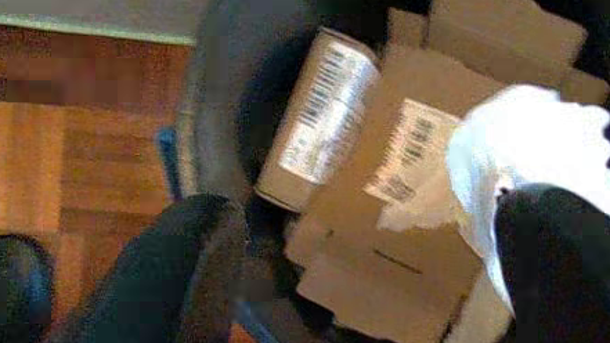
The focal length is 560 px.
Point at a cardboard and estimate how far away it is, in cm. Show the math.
Pixel: (316, 133)
Opposite edges: (286, 208), (354, 40)
Apparent size = sqrt((354 - 286)**2 + (208 - 40)**2) = 181 px
Actual size ~ 12.3 cm
Distance from the camera = focal length * actual size / apparent size = 560 * 12.3 / 181 = 38.1 cm
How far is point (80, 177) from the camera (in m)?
0.575
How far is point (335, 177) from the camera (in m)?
0.380
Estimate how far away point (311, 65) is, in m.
0.379
